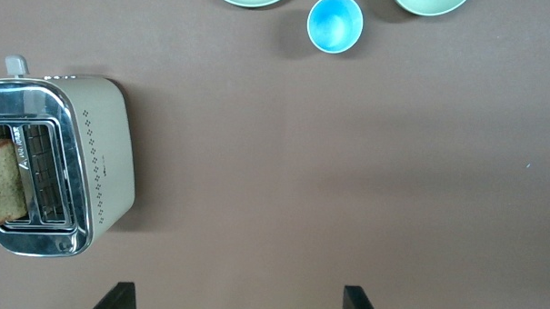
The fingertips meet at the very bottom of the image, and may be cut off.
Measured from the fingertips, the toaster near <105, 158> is 17 inches away.
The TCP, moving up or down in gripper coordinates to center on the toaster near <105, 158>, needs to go 2 inches up.
